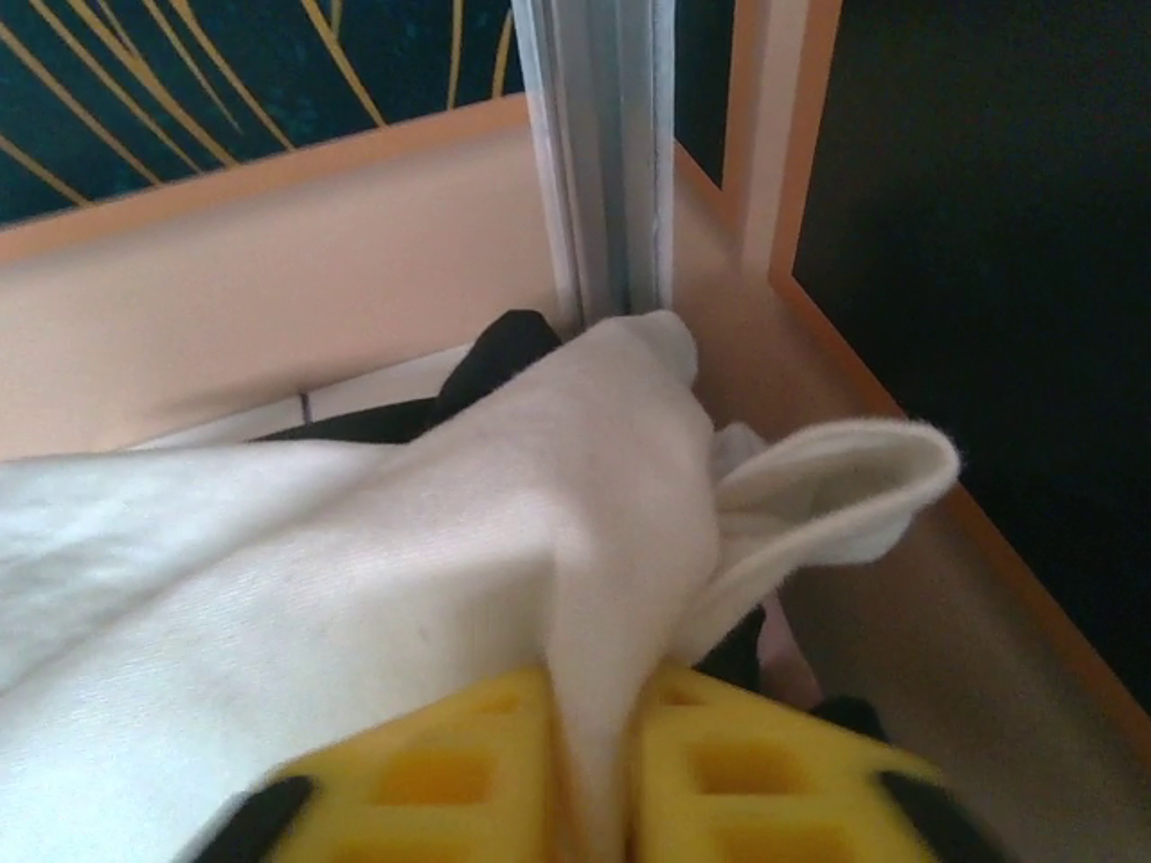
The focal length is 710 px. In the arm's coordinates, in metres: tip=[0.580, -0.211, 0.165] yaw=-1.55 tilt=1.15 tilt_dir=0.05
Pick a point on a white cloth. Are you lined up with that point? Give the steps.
White cloth: at (225, 610)
Going straight down, the gripper lands at: (590, 701)
Gap right in the image ≈ -0.064 m
Gap up in the image ≈ 0.022 m
Image right, in the arm's axes = (cos(yaw), sin(yaw)) = (cos(-1.55), sin(-1.55)) = (0.021, -1.000)
Image up, in the arm's axes = (-sin(yaw), cos(yaw)) = (1.000, 0.021)
Move = gap right × image right + gap up × image up = -0.064 × (0.021, -1.000) + 0.022 × (1.000, 0.021) = (0.021, 0.064) m
Target = tip + move = (0.580, -0.211) + (0.021, 0.064) = (0.601, -0.147) m
Length of the move = √(0.021² + 0.064²) = 0.067 m
Lined up (within 0.02 m)? 0.067 ≥ 0.02, so no
